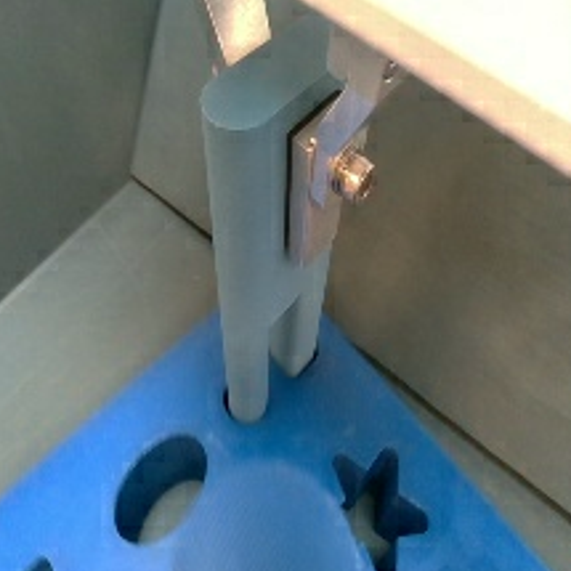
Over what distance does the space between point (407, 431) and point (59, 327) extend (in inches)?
9.10

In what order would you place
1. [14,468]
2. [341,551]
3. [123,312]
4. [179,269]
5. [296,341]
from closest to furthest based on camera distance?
[341,551], [296,341], [14,468], [123,312], [179,269]

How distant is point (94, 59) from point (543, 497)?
0.369 metres

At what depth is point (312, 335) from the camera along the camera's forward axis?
209 mm

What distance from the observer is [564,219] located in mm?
231

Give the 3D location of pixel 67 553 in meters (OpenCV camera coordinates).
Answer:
(-0.094, 0.087, 0.171)

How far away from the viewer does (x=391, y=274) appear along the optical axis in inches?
10.56

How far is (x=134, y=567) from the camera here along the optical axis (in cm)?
17.1

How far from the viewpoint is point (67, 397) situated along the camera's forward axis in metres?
0.255

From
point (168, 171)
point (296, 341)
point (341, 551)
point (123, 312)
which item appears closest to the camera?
point (341, 551)

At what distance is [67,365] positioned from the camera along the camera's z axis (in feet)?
0.871

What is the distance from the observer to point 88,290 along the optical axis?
29.5cm

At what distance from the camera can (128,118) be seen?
1.108 ft

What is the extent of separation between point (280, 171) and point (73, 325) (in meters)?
0.221

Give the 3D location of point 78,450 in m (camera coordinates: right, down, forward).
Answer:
(-0.101, 0.060, 0.194)

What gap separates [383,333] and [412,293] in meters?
0.027

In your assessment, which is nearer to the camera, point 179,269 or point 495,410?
point 495,410

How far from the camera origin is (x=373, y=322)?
0.900 ft

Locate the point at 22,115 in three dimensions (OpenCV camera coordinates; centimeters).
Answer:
(-17.8, -8.6, 26.9)

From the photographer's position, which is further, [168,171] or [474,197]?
[168,171]

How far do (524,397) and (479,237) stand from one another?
7.3cm

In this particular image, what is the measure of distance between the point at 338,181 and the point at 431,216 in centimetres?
15.7

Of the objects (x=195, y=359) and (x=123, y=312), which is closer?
(x=195, y=359)
